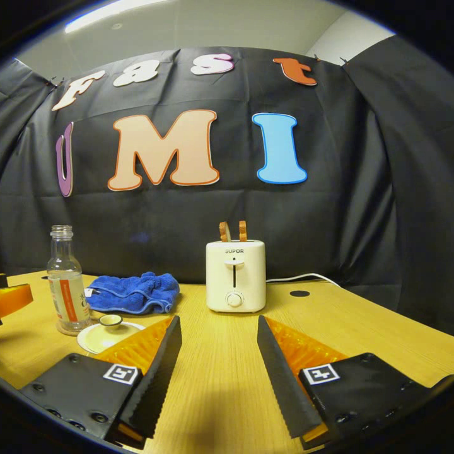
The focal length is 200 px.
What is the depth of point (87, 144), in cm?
61.6
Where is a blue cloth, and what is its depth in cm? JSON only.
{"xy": [135, 295], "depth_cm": 40.2}
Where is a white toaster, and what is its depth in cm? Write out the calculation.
Location: (236, 257)
Endpoints: (206, 276), (265, 276)
Size in pixels = 265 - 206 = 59 px
True size ≈ 12.8 cm
Distance from the camera = focal length × true size / size in pixels = 200 × 12.8 / 59 = 43.4 cm
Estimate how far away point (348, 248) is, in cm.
61.8
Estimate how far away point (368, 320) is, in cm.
29.3
